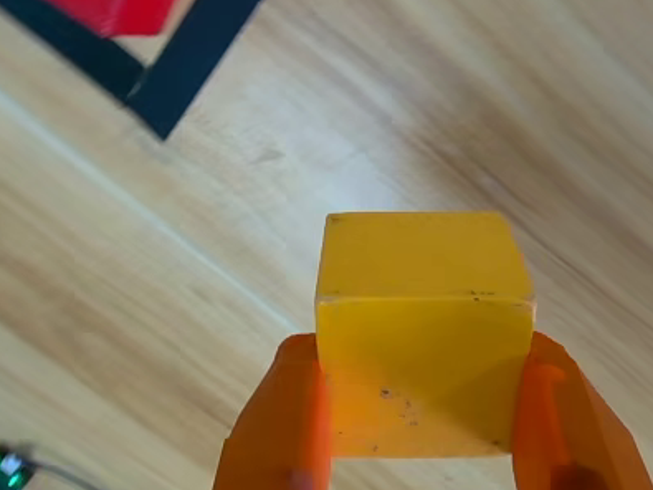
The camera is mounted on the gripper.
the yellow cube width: 4.1 cm
